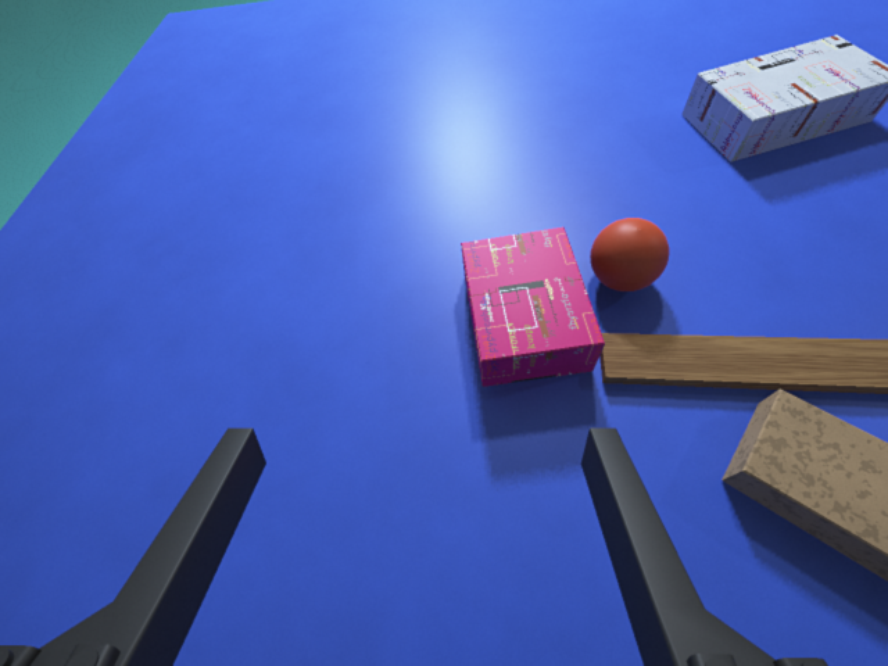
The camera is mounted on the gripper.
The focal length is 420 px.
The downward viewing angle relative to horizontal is 59 deg.
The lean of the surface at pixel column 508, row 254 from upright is 90 deg.
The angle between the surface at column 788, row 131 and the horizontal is 90 deg.
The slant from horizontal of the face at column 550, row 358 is 89 deg.
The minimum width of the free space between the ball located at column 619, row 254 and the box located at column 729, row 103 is 11.7 cm.
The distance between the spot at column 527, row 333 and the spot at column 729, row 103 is 23.7 cm.
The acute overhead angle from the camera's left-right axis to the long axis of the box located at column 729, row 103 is 15 deg.
